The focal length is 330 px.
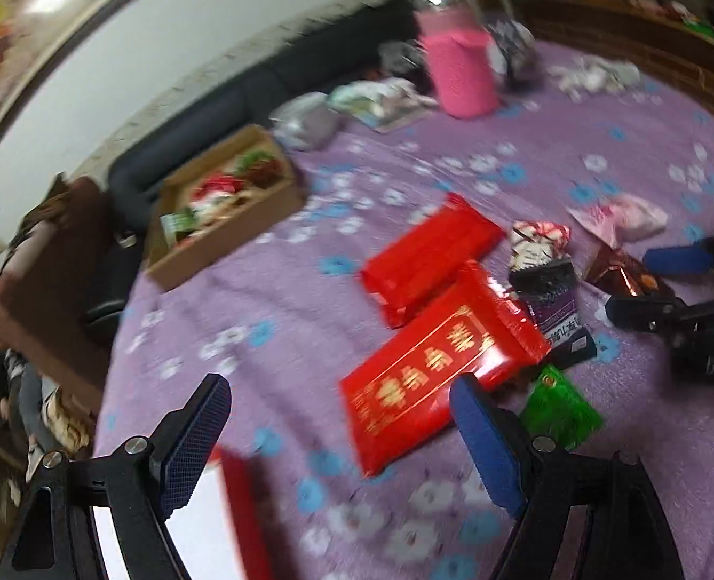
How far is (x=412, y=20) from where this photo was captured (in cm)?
110.0

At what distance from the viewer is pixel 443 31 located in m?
0.271

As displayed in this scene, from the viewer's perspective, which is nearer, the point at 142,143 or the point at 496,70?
the point at 496,70

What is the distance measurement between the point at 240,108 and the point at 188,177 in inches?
33.55

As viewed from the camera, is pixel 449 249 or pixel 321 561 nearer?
pixel 321 561

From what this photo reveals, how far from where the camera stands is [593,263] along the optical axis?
0.172 meters

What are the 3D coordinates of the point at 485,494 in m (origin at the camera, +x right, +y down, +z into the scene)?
(0.064, 0.100, 0.130)

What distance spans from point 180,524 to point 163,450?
0.518 ft

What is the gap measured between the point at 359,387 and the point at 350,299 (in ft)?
0.265

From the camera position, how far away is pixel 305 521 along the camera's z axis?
14.6 cm

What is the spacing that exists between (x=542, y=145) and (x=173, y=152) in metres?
1.395

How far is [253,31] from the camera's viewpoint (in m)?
1.120

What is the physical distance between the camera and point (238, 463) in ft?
0.546

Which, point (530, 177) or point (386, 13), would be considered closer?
point (530, 177)

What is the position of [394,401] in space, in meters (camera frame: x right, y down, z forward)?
(0.019, 0.055, 0.156)

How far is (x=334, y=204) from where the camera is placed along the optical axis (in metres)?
0.320

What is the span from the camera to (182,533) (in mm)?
146

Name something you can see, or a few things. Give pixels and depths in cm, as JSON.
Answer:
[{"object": "red packet", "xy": [444, 360], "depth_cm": 14.8}]
